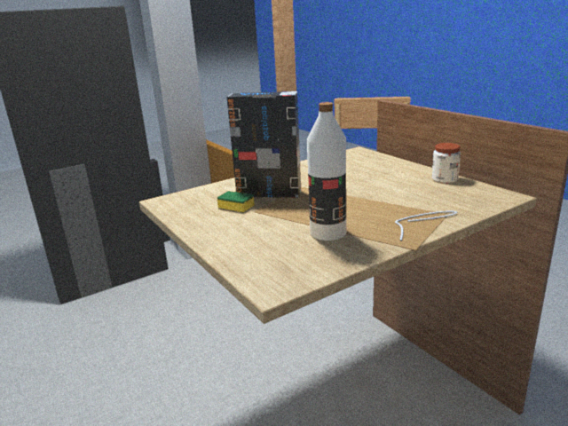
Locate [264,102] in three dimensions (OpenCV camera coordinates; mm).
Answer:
(-54, -298, 1301)

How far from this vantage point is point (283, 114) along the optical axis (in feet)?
4.28

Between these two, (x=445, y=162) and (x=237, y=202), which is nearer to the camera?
(x=237, y=202)

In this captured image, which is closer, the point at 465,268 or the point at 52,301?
the point at 465,268

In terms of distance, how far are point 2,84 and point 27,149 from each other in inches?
11.45

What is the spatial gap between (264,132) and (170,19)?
1.38 m

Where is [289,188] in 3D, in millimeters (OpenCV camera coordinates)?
(17, -70, 1388)

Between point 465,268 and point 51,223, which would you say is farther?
point 51,223

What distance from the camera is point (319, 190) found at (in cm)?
108.9

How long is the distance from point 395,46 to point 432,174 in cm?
312.3

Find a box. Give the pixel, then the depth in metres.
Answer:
[265,143], 1.346 metres

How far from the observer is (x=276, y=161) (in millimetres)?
1362

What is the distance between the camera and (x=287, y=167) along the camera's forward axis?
53.68 inches

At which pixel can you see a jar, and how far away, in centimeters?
(446, 162), 141.4 centimeters

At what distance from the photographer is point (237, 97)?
1307 mm

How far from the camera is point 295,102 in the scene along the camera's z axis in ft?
4.24

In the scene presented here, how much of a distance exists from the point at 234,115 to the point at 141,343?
1286 millimetres

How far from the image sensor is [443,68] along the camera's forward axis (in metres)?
3.90

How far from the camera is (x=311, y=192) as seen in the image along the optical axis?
111.2 centimetres
